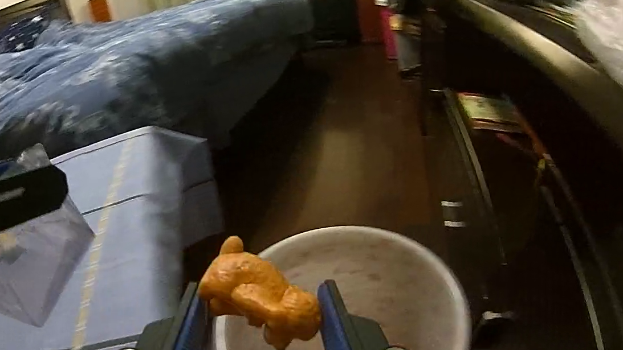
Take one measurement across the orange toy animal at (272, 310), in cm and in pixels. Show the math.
Physical span ≈ 4.1 cm
Opposite edges: (210, 263), (311, 339)
Apparent span = √((311 - 210)² + (339 - 263)²) = 126 px
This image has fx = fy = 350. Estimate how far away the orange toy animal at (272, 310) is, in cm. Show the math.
Depth = focal length · physical span / apparent span = 350 · 4.1 / 126 = 11.4 cm
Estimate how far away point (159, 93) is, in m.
0.712
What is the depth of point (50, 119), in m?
0.584
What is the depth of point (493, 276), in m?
0.377
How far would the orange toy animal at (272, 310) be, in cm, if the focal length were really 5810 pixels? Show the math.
Depth = focal length · physical span / apparent span = 5810 · 4.1 / 126 = 189.1 cm
